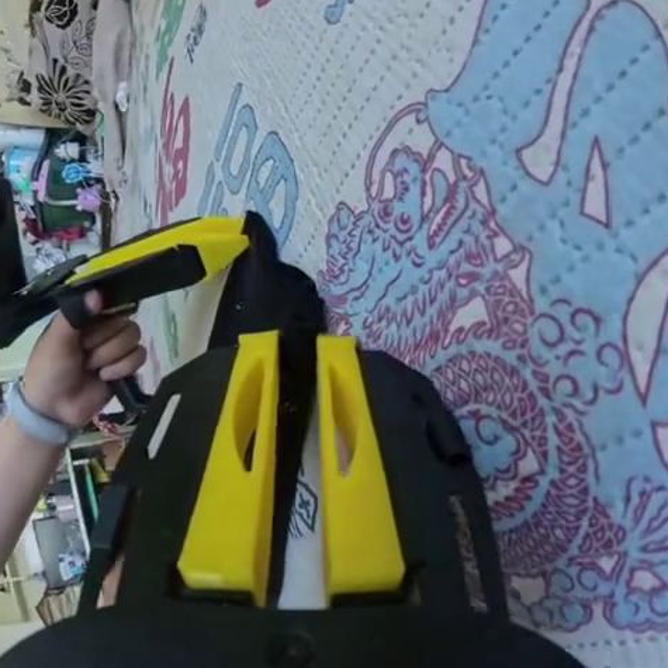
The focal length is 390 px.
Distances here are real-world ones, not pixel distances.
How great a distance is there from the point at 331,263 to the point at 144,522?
0.12 m

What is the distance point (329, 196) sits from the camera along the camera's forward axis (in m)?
0.16

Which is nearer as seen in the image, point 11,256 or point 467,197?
point 467,197

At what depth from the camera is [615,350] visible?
2.94 inches

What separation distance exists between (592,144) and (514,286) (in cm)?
3.9

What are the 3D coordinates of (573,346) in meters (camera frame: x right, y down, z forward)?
(0.055, 0.003, 0.083)

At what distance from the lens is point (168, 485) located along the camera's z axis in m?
0.07

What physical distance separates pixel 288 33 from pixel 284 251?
0.12m

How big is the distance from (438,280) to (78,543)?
2745 millimetres

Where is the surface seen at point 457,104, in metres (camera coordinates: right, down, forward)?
(0.036, -0.065, 0.100)

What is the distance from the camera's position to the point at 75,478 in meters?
1.97

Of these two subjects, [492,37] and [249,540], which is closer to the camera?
[249,540]

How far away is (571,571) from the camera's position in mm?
81

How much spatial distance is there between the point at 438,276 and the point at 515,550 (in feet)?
0.27

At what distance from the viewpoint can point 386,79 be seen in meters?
0.12

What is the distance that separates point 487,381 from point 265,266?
0.383 ft

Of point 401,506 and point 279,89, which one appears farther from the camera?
point 279,89

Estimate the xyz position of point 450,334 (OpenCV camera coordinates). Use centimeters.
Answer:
(3.4, 0.0, 11.3)

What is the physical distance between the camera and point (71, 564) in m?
1.87

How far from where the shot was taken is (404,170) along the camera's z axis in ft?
0.40

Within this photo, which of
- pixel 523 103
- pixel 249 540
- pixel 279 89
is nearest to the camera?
pixel 249 540

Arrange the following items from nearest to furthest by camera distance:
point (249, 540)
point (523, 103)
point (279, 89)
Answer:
point (249, 540), point (523, 103), point (279, 89)

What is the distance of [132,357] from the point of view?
0.26 metres
